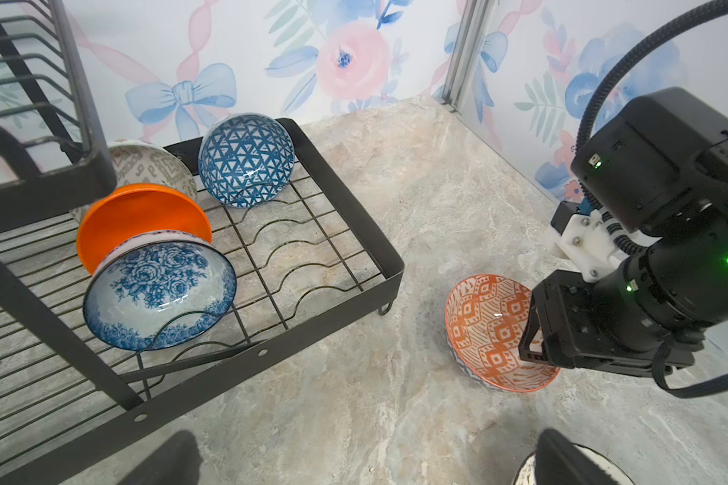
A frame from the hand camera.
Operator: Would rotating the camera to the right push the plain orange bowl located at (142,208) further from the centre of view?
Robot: yes
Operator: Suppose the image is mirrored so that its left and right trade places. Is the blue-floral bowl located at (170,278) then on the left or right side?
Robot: right
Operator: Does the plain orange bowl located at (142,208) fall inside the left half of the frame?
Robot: yes
